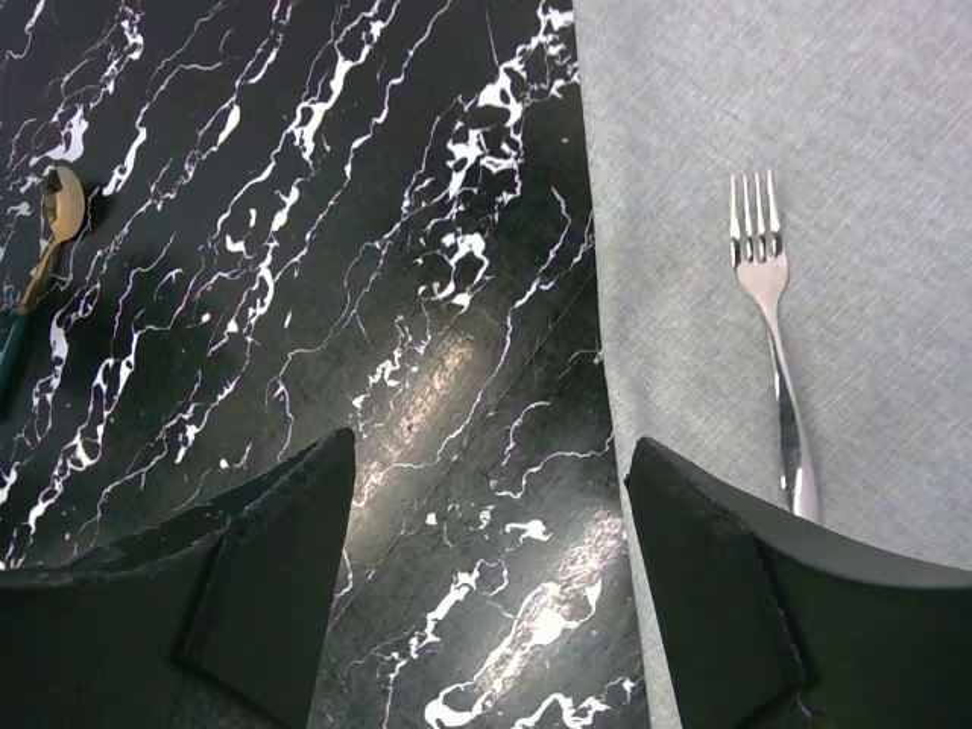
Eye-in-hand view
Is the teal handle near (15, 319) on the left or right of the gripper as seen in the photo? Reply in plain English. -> For the teal handle near (15, 319), it's left.
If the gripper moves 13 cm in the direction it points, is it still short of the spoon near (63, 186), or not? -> yes
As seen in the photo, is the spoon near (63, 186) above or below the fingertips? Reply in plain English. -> In the photo, the spoon near (63, 186) is above the fingertips.
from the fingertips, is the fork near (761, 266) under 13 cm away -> no
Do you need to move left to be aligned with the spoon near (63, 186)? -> yes
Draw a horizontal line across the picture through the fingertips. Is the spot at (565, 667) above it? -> No.
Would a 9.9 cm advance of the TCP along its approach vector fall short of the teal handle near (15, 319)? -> yes
